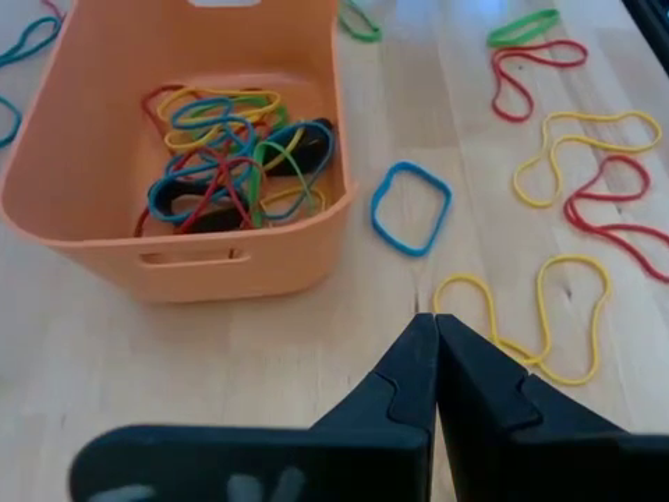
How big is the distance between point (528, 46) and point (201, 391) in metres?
0.351

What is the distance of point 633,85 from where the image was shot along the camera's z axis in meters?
0.332

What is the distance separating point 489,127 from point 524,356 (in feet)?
0.546

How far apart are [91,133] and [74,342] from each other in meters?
0.109

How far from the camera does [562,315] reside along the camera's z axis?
0.234 metres

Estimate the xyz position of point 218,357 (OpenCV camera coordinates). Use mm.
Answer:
(-57, 53, 231)

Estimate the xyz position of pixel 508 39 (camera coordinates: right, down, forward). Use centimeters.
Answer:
(14.2, -17.3, 35.8)

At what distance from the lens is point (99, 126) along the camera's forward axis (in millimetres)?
260

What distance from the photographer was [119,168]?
0.274 m

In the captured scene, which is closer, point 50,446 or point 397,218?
point 50,446

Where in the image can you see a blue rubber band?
(410, 209)

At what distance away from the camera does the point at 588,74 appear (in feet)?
1.112

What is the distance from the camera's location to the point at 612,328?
0.229 m

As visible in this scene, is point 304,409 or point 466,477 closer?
point 466,477

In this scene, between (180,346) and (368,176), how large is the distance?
0.488ft

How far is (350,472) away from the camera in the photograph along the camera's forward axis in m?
0.035

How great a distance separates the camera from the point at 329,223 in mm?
183

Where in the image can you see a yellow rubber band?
(544, 326)

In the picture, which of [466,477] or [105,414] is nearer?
[466,477]
